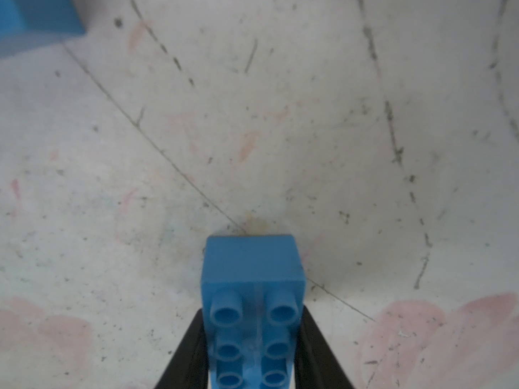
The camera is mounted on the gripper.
Prompt: Estimate the camera's range to the long light blue brick seen at (252, 263). Use a full sentence.
Response: The long light blue brick seen at (252, 263) sits 7.7 cm from the camera.

Prompt: Find the gripper displacement, left-right and up-down in the camera view, that aligns it with the long light blue brick seen at (252, 263). Use a full sentence.
Response: The alignment correction needed for the long light blue brick seen at (252, 263) in the end effector's frame is 0.1 cm to the right and 3.3 cm up.

